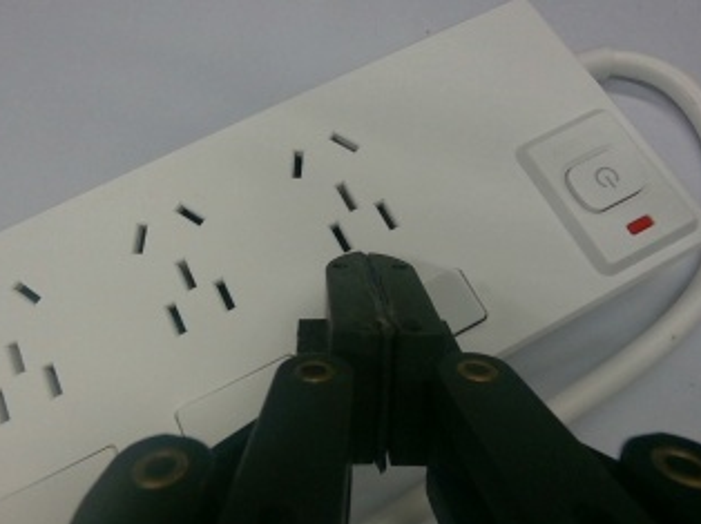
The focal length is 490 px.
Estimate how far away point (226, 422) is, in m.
0.11
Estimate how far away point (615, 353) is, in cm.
12.4
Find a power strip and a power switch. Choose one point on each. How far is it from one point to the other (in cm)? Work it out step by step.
Power strip: at (92, 335), depth: about 11.4 cm
Power switch: at (608, 177), depth: about 11.8 cm
Gap across the image: about 13.0 cm
Depth gap = 11.8 - 11.4 = 0.4 cm
Straight-line distance = sqrt(gap across the image^2 + depth gap^2) = sqrt(13.0^2 + 0.4^2) = 13.0 cm
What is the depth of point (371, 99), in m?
0.13
